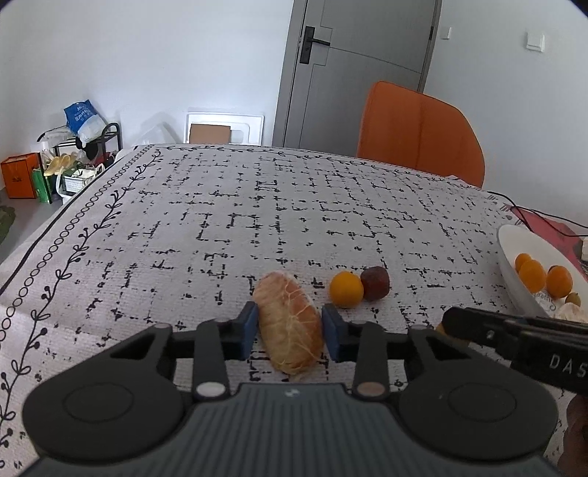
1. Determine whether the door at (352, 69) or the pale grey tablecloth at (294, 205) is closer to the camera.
The pale grey tablecloth.
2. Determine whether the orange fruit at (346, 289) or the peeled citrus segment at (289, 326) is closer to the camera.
The peeled citrus segment.
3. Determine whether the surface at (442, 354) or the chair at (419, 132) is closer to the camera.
The surface at (442, 354).
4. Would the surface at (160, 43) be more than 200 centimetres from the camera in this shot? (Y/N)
N.
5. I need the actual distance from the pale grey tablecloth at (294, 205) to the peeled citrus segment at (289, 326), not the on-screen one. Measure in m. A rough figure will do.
Roughly 0.17 metres.
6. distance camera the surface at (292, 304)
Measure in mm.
Roughly 133 millimetres.
